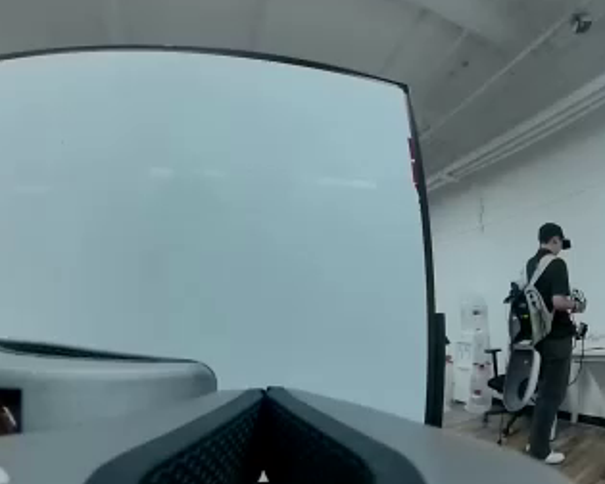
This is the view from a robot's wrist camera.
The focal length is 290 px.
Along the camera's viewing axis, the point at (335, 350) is 0.592 meters out.
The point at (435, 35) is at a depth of 2.669 meters.
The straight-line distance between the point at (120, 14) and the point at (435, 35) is 3.380 meters.
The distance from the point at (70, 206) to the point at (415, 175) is 0.817 meters.
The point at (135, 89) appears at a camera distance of 0.587 meters.
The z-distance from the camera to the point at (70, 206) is 0.500 meters.
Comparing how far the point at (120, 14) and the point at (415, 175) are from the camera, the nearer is the point at (415, 175).
